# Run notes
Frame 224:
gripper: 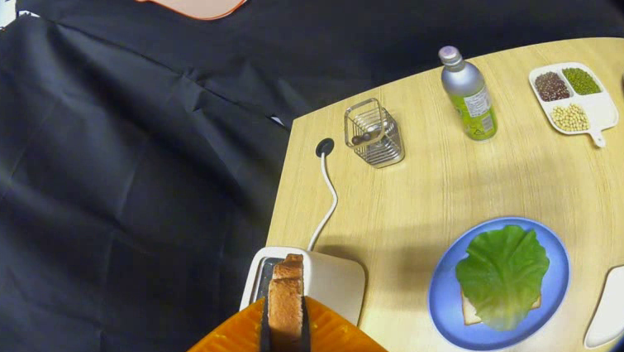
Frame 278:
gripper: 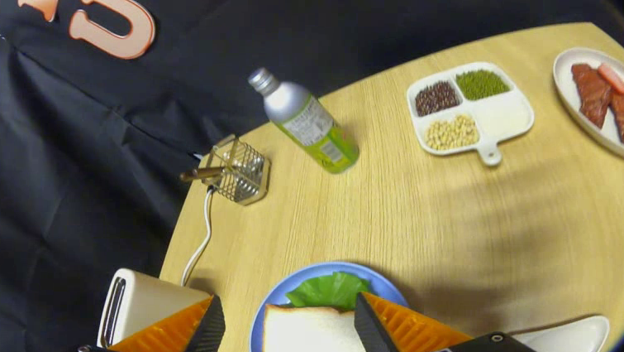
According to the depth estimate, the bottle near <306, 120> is 32cm from the camera.
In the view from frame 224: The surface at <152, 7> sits 53cm from the camera.
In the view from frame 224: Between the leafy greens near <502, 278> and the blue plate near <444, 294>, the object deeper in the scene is the blue plate.
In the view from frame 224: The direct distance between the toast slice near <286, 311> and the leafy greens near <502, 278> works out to 31cm.
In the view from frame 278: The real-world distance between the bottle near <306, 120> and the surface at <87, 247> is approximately 87cm.
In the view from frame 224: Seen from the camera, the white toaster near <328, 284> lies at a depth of 34cm.
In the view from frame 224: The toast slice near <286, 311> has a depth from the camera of 11cm.
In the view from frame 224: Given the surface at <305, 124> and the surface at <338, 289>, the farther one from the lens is the surface at <305, 124>.
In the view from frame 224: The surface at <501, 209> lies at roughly 33cm from the camera.
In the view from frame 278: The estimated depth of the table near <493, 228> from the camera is 22cm.
